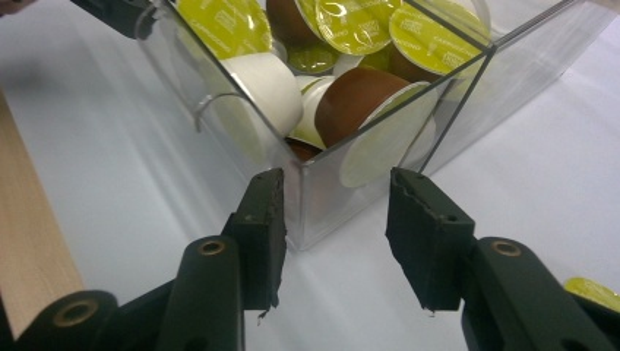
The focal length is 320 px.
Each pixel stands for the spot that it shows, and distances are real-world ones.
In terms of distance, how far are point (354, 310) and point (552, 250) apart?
0.126m

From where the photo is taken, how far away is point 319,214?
5.22 inches

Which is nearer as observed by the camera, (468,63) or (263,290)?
(263,290)

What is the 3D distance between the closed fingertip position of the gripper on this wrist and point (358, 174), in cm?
1.3

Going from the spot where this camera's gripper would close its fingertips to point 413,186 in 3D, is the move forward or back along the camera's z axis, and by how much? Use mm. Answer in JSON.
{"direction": "back", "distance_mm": 29}

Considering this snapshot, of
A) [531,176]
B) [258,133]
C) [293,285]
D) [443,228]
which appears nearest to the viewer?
[443,228]

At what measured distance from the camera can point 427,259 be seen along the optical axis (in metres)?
0.072

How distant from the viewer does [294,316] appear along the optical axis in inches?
6.61

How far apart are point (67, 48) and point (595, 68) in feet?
1.508

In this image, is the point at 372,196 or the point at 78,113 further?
the point at 78,113

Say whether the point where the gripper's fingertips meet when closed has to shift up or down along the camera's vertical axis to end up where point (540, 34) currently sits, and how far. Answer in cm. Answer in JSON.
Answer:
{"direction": "up", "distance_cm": 6.7}

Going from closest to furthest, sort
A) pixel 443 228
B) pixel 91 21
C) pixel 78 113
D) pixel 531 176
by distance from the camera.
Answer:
pixel 443 228 < pixel 531 176 < pixel 78 113 < pixel 91 21

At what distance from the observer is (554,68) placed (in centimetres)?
22.1

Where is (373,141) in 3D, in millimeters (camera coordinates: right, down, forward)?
(19, -10, 96)

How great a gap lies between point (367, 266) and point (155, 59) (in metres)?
0.239

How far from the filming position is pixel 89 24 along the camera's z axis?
0.959 ft

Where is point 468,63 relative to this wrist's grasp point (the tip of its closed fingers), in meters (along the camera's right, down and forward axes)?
(0.050, -0.048, 0.004)

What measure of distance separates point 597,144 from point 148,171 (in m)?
0.320

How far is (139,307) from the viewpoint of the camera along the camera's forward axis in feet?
0.189

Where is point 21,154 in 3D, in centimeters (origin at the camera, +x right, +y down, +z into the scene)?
(-21.3, -1.5, 23.4)

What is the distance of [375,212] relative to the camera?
199mm

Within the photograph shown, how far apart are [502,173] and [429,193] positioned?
0.560 ft

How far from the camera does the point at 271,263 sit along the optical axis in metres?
0.071

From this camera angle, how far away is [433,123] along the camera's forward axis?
0.428 ft

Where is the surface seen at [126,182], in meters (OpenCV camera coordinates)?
(-0.120, 0.005, 0.207)

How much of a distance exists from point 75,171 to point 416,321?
9.10 inches

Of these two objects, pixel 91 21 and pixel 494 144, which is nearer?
pixel 494 144
